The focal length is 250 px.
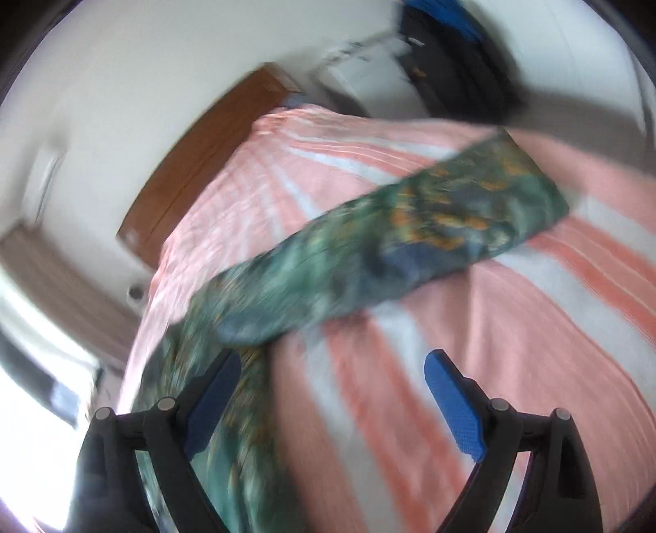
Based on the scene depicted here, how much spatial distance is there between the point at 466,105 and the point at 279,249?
1536 millimetres

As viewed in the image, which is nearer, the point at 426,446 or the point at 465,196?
the point at 426,446

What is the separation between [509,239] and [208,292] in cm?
50.9

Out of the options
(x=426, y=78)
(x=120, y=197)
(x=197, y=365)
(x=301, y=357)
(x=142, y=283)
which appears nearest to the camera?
(x=301, y=357)

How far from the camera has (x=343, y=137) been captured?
2.027ft

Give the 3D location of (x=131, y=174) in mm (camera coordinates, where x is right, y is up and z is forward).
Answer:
(-1707, 916, 1526)

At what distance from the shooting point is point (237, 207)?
1051 mm

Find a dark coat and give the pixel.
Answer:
[459, 53]

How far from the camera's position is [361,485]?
134 millimetres

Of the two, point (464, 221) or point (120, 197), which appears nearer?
point (464, 221)

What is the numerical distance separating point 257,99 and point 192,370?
188.9 centimetres

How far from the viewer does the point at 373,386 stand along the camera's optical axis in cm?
18.2

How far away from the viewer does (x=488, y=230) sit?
168 mm

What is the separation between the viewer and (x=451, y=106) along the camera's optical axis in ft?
3.962

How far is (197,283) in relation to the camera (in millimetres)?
742

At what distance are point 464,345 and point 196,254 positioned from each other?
1.171 metres

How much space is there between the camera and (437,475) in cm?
11.1

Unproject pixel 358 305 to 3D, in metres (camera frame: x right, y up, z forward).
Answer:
(0.028, -0.023, 0.235)
